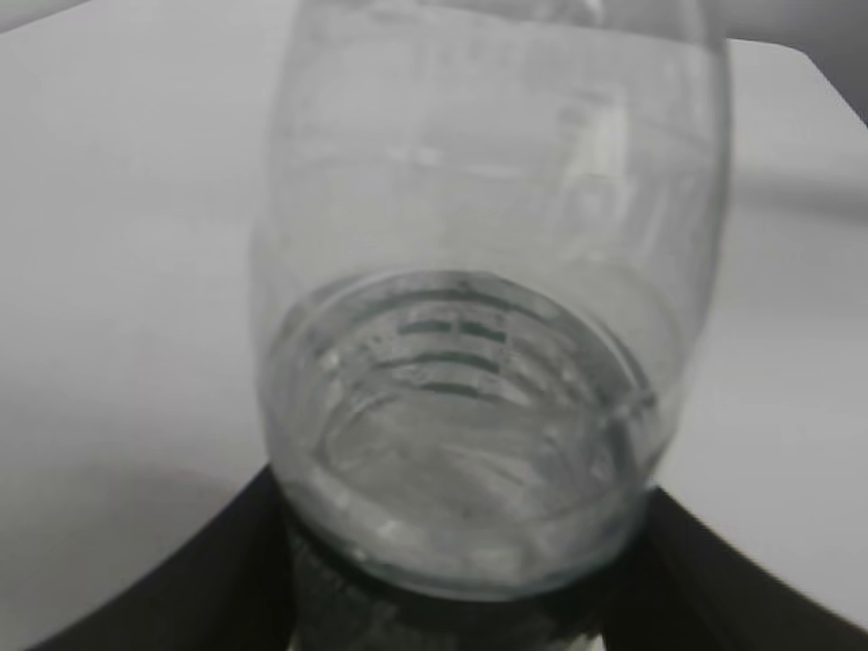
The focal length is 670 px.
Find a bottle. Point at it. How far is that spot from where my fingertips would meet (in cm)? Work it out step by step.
Where the fingertips would meet: at (449, 500), depth ≈ 12.0 cm
Bottle: at (490, 233), depth ≈ 31.0 cm
Ahead = object depth - fingertip depth = 31.0 - 12.0 = 19.0 cm
Right of the fingertips ≈ 2.3 cm
Down from the fingertips ≈ -6.8 cm
Distance = √(ahead² + right² + down²) = √(19.0² + 2.3² + (-6.8)²) = 20.3 cm
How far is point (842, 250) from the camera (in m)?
0.314
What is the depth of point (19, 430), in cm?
19.8
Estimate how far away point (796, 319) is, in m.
0.267
